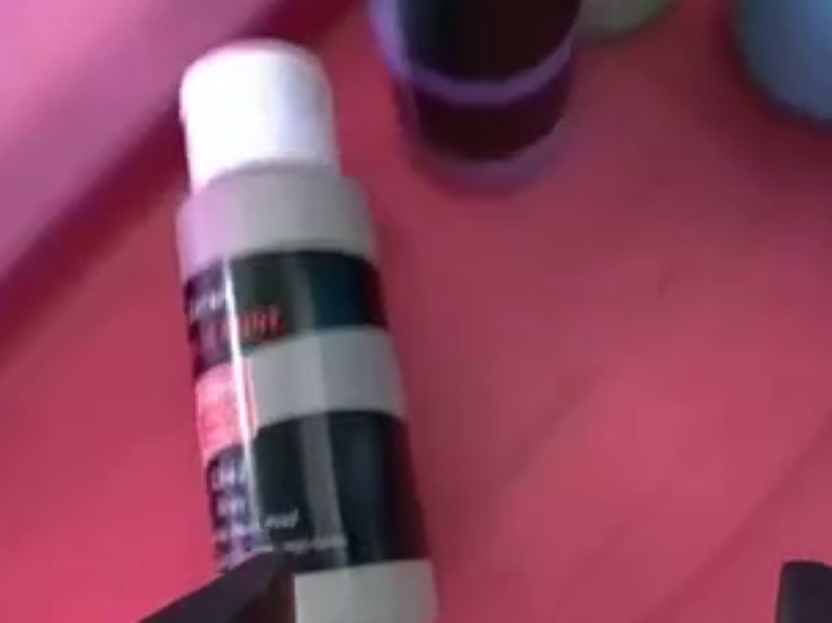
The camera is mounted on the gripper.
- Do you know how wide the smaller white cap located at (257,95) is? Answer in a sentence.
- From the image, the width of the smaller white cap located at (257,95) is estimated at 2.5 centimetres.
